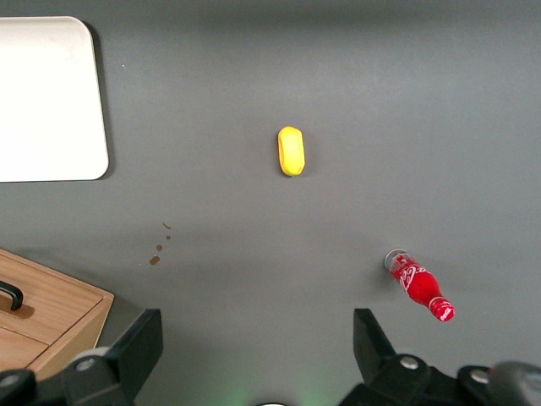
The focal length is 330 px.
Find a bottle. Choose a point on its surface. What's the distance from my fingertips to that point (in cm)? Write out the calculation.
Where the fingertips would meet: at (254, 315), depth: about 15.5 cm
Bottle: at (419, 283), depth: about 49.4 cm
Forward = object depth - fingertip depth = 49.4 - 15.5 = 33.9 cm
Right of the fingertips: about 23.1 cm
Down from the fingertips: about 6.9 cm
Total distance = sqrt(forward^2 + right^2 + down^2) = sqrt(33.9^2 + 23.1^2 + 6.9^2) = 41.6 cm
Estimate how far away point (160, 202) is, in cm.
59.5
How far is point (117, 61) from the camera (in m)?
0.54
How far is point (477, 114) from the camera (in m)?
0.57
